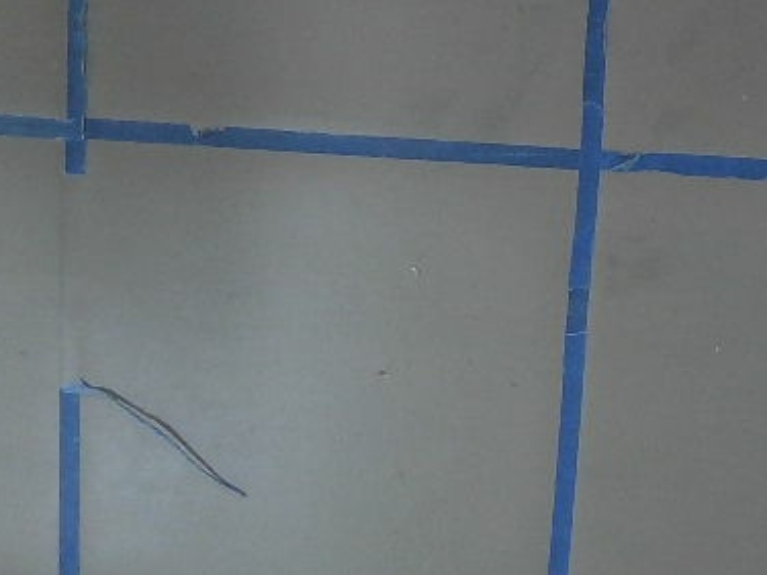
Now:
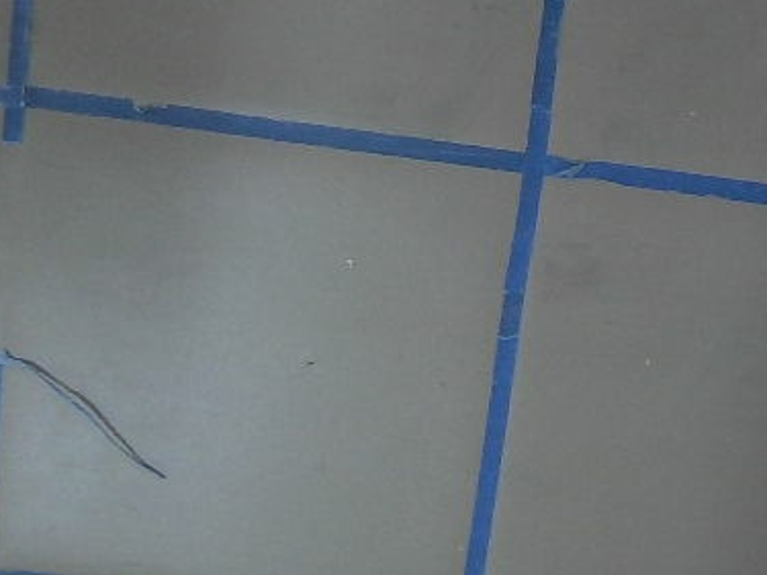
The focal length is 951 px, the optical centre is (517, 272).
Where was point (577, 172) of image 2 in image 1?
[633, 165]
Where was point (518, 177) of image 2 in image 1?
[574, 173]
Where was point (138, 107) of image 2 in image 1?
[196, 131]
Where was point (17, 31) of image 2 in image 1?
[74, 66]
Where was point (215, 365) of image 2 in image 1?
[288, 381]
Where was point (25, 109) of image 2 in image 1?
[86, 141]
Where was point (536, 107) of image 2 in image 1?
[589, 103]
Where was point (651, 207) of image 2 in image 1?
[709, 194]
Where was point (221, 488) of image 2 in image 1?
[302, 502]
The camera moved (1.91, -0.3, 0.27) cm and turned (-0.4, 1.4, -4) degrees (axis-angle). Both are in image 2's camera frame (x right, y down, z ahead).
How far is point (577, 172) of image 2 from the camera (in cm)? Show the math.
Same point in image 1: (633, 165)
Lens distortion: small
Corrected for the turn = (633, 165) rotated by (0.4, -1.4, 4) degrees = (617, 166)
Shift in x = 617 - 577 = 40 px
Pixels from centre = 617 - 517 = 100 px
Depth = (focal length * move right - pixels from centre * move ahead) / shift = (951 * 1.91 - 100 * 0.27) / 40 = (1816.41 - 27) / 40 = 1789.41 / 40 = 44.7 cm
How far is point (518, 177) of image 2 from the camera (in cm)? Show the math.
Same point in image 1: (574, 173)
Lens distortion: small
Corrected for the turn = (574, 173) rotated by (0.4, -1.4, 4) degrees = (558, 170)
Shift in x = 558 - 518 = 40 px
Pixels from centre = 558 - 517 = 41 px
Depth = (focal length * move right - pixels from centre * move ahead) / shift = (951 * 1.91 - 41 * 0.27) / 40 = (1816.41 - 11.07) / 40 = 1805.34 / 40 = 45.1 cm
